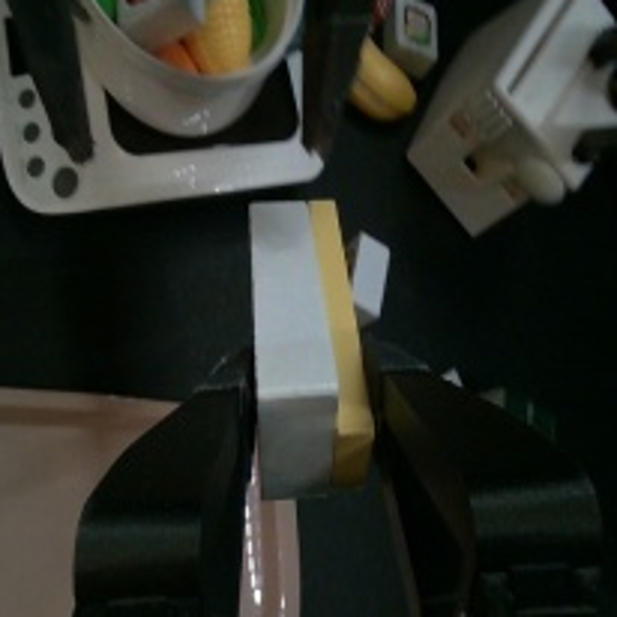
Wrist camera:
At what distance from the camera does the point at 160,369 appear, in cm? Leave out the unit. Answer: 26
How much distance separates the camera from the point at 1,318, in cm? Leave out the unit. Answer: 23
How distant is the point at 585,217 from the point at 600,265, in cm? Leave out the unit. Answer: 4
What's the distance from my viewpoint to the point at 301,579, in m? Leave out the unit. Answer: 0.28
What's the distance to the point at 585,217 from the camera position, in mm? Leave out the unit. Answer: 466
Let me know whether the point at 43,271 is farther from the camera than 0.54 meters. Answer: No
